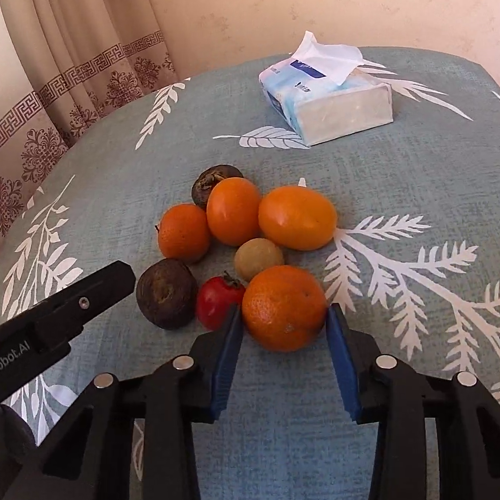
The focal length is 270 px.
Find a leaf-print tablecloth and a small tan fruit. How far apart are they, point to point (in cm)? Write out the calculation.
Leaf-print tablecloth: at (418, 183), depth ≈ 17.5 cm
Small tan fruit: at (258, 258), depth ≈ 14.2 cm
Difference in the image plane ≈ 12.0 cm
Depth difference = 17.5 - 14.2 = 3.3 cm
Distance = √(difference in the image plane² + depth difference²) = √(12.0² + 3.3²) = 12.4 cm
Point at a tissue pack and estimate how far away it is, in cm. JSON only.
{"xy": [324, 94], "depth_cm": 19.2}
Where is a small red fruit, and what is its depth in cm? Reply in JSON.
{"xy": [219, 301], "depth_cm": 12.9}
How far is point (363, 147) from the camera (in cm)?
20.7
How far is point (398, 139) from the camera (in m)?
0.207
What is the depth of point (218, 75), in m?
0.358
